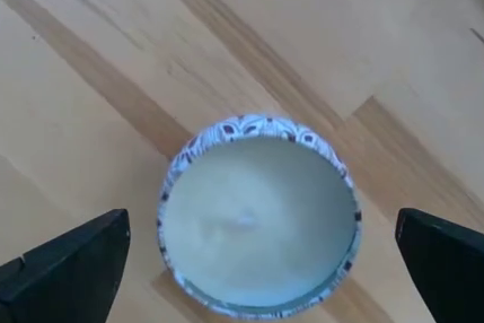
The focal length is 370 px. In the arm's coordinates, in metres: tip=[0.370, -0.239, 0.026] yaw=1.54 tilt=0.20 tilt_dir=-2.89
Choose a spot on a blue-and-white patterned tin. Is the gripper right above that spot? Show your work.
Blue-and-white patterned tin: pixel (261, 215)
Spot straight below the gripper: (270, 216)
Gap right in the image ≈ -0.003 m
Gap up in the image ≈ 0.000 m
Image right, in the arm's axes = (cos(yaw), sin(yaw)) = (cos(1.54), sin(1.54)) = (0.031, 1.000)
Image up, in the arm's axes = (-sin(yaw), cos(yaw)) = (-1.000, 0.031)
Move = gap right × image right + gap up × image up = -0.003 × (0.031, 1.000) + 0.000 × (-1.000, 0.031) = (0.000, -0.003) m
Target = tip + move = (0.370, -0.239) + (0.000, -0.003) = (0.370, -0.242) m
Length of the move = √(0.000² + (-0.003)²) = 0.003 m
Lined up (within 0.02 m)? 0.003 < 0.02, so yes
